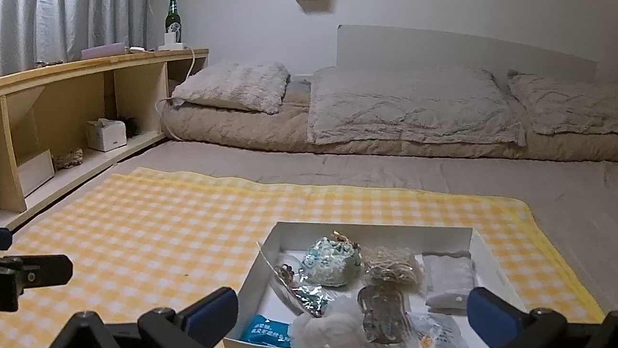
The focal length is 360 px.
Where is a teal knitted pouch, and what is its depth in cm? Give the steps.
Pixel: (332, 261)
Opposite edges: (304, 254), (361, 265)
Size in the image = √((361 - 304)² + (265 - 254)²) = 58 px
True size ≈ 8.2 cm
Distance = focal length · true size / size in the image = 360 · 8.2 / 58 = 50.9 cm
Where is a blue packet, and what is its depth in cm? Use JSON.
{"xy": [266, 330], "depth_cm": 36.3}
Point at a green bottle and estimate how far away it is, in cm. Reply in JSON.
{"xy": [173, 18], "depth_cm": 121.6}
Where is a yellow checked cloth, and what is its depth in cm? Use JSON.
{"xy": [156, 233], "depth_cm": 57.5}
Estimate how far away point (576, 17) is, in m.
1.21
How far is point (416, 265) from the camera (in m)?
0.51
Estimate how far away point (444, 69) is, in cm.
127.1
